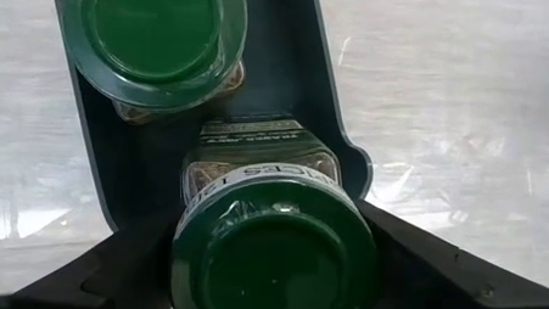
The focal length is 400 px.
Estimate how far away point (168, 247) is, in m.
0.086
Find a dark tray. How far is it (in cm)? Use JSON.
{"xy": [135, 152], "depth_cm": 18.7}
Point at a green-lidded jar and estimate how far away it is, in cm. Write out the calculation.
Location: (153, 9)
Opposite edges: (62, 21), (246, 21)
Span in pixels = 246 - 62 = 184 px
Physical span ≈ 4.4 cm
Distance from the camera = focal length · physical span / span in pixels = 400 · 4.4 / 184 = 9.6 cm
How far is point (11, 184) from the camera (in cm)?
20.2
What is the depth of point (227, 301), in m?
0.078
